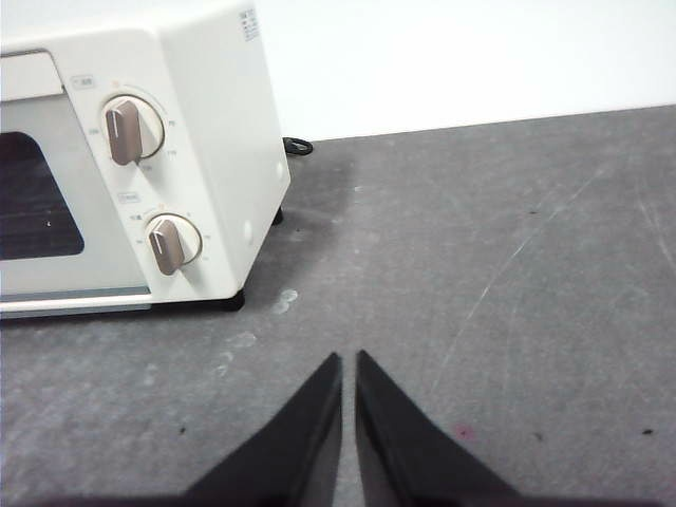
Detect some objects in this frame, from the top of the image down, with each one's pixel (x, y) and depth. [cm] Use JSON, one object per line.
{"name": "black power cord", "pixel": [294, 146], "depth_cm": 67.1}
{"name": "white toaster oven", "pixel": [143, 161], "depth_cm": 28.5}

